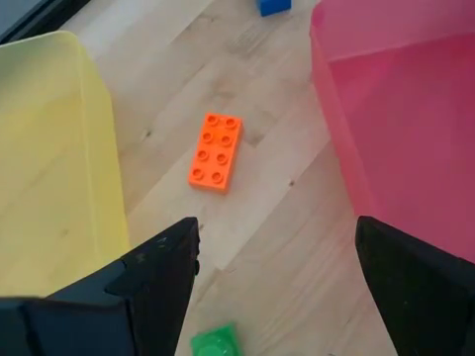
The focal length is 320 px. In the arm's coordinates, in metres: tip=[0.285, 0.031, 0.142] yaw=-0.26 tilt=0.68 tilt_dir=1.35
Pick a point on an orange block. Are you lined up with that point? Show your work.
Orange block: at (215, 156)
Going straight down, the gripper lands at: (266, 267)
Error right in the picture ≈ -0.040 m
Error up in the picture ≈ 0.086 m
Picture right, in the arm's axes = (cos(yaw), sin(yaw)) = (cos(-0.26), sin(-0.26)) = (0.966, -0.257)
Picture up, in the arm's axes = (-sin(yaw), cos(yaw)) = (0.257, 0.966)
Move = error right * picture right + error up * picture up = -0.040 * (0.966, -0.257) + 0.086 * (0.257, 0.966) = (-0.017, 0.093) m
Goal = tip + move = (0.285, 0.031) + (-0.017, 0.093) = (0.268, 0.124) m
Distance to move = sqrt((-0.017)^2 + 0.093^2) = 0.095 m
Lined up (within 0.02 m)? 0.095 >= 0.02, so no
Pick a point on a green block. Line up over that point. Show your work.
Green block: at (221, 340)
Going straight down, the gripper lands at: (266, 267)
Error right in the picture ≈ -0.032 m
Error up in the picture ≈ -0.051 m
Picture right, in the arm's axes = (cos(yaw), sin(yaw)) = (cos(-0.26), sin(-0.26)) = (0.966, -0.257)
Picture up, in the arm's axes = (-sin(yaw), cos(yaw)) = (0.257, 0.966)
Move = error right * picture right + error up * picture up = -0.032 * (0.966, -0.257) + (-0.051) * (0.257, 0.966) = (-0.044, -0.041) m
Goal = tip + move = (0.285, 0.031) + (-0.044, -0.041) = (0.241, -0.010) m
Distance to move = sqrt((-0.044)^2 + (-0.041)^2) = 0.060 m
Already lined up (within 0.02 m)? 0.060 >= 0.02, so no
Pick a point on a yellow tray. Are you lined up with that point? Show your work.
Yellow tray: at (28, 230)
Going straight down, the gripper lands at: (266, 267)
Error right in the picture ≈ -0.204 m
Error up in the picture ≈ 0.031 m
Picture right, in the arm's axes = (cos(yaw), sin(yaw)) = (cos(-0.26), sin(-0.26)) = (0.966, -0.257)
Picture up, in the arm's axes = (-sin(yaw), cos(yaw)) = (0.257, 0.966)
Move = error right * picture right + error up * picture up = -0.204 * (0.966, -0.257) + 0.031 * (0.257, 0.966) = (-0.189, 0.082) m
Goal = tip + move = (0.285, 0.031) + (-0.189, 0.082) = (0.096, 0.113) m
Distance to move = sqrt((-0.189)^2 + 0.082^2) = 0.206 m
Lined up (within 0.02 m)? 0.206 >= 0.02, so no
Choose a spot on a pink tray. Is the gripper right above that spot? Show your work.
Pink tray: at (436, 70)
Going straight down, the gripper lands at: (266, 267)
Error right in the picture ≈ 0.159 m
Error up in the picture ≈ 0.172 m
Picture right, in the arm's axes = (cos(yaw), sin(yaw)) = (cos(-0.26), sin(-0.26)) = (0.966, -0.257)
Picture up, in the arm's axes = (-sin(yaw), cos(yaw)) = (0.257, 0.966)
Move = error right * picture right + error up * picture up = 0.159 * (0.966, -0.257) + 0.172 * (0.257, 0.966) = (0.198, 0.125) m
Goal = tip + move = (0.285, 0.031) + (0.198, 0.125) = (0.483, 0.156) m
Distance to move = sqrt(0.198^2 + 0.125^2) = 0.234 m
Lined up (within 0.02 m)? 0.234 >= 0.02, so no
